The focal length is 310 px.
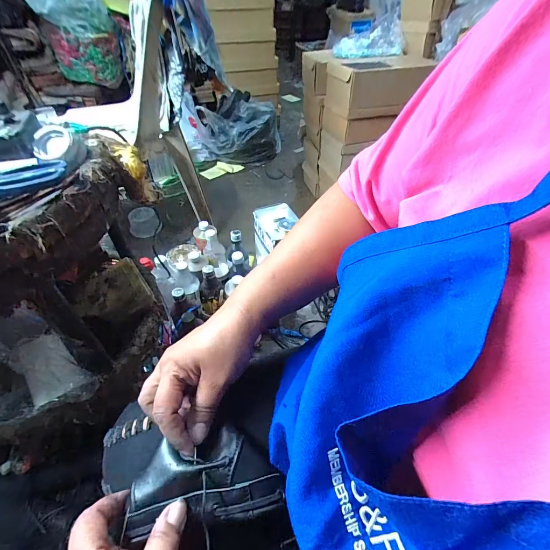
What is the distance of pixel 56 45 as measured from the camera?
1300mm

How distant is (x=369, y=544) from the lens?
0.167m

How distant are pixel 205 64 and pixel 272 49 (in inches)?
44.31

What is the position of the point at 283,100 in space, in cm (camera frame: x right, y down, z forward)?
(6.0, -117.5, 211.0)

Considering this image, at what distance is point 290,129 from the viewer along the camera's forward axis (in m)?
1.880

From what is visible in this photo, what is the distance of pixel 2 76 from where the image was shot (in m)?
1.156

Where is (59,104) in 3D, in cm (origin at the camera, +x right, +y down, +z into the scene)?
(-92.3, -73.0, 135.7)

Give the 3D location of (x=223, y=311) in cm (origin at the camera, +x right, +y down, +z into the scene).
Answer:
(-4.9, 3.4, 29.3)

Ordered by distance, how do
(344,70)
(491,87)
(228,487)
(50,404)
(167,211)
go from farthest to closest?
(167,211)
(344,70)
(50,404)
(228,487)
(491,87)

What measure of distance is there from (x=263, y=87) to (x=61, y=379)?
5.780 feet

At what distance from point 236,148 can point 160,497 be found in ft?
4.847

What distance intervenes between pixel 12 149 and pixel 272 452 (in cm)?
45.6

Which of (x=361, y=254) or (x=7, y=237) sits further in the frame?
(x=7, y=237)

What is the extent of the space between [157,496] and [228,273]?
2.530 feet

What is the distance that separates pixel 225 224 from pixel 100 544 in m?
1.107

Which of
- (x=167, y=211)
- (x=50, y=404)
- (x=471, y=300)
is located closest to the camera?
(x=471, y=300)

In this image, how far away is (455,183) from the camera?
191mm

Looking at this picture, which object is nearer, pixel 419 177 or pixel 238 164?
pixel 419 177

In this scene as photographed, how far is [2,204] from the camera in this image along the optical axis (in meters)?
0.326

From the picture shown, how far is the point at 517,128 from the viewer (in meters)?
0.158

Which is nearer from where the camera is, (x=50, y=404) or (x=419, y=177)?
(x=419, y=177)

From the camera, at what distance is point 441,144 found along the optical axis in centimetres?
19.3

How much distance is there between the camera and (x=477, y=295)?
139mm
